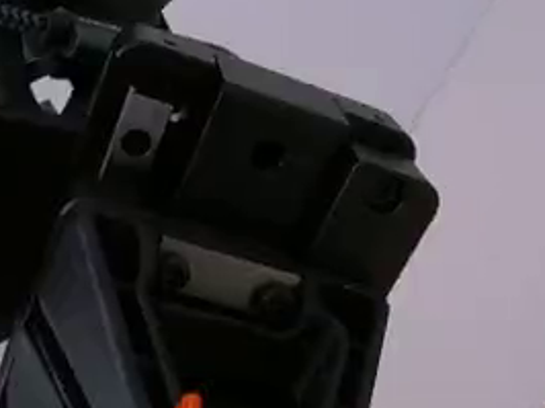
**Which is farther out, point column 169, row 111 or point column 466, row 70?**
Point column 466, row 70

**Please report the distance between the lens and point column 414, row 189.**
Roughly 15.7 cm

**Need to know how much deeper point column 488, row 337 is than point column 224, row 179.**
Roughly 46.9 cm

